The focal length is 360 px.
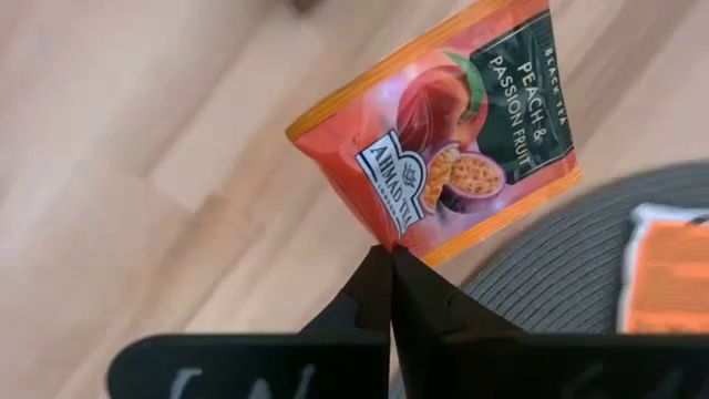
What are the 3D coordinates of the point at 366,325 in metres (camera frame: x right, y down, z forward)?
(0.002, 0.021, 0.061)

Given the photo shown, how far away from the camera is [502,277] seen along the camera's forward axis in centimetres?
16.3

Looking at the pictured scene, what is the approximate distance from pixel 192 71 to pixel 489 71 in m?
0.11

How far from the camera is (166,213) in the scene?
14.2 cm

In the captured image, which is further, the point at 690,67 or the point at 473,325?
the point at 690,67

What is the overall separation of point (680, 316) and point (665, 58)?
0.12 meters

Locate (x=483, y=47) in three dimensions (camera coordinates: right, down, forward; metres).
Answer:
(0.033, -0.041, 0.093)

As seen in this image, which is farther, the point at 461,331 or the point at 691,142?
the point at 691,142

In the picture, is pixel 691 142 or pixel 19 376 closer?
pixel 19 376

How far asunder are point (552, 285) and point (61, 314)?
0.21 m

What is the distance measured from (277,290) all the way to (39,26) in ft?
0.43

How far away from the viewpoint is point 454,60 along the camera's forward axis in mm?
93

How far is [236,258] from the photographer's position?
148 mm

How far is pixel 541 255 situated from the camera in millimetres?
164

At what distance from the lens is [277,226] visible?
0.15 m

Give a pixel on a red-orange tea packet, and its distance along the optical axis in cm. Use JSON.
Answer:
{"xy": [444, 132], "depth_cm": 9.9}

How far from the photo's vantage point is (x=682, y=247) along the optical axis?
168mm

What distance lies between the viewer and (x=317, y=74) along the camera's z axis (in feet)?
0.47
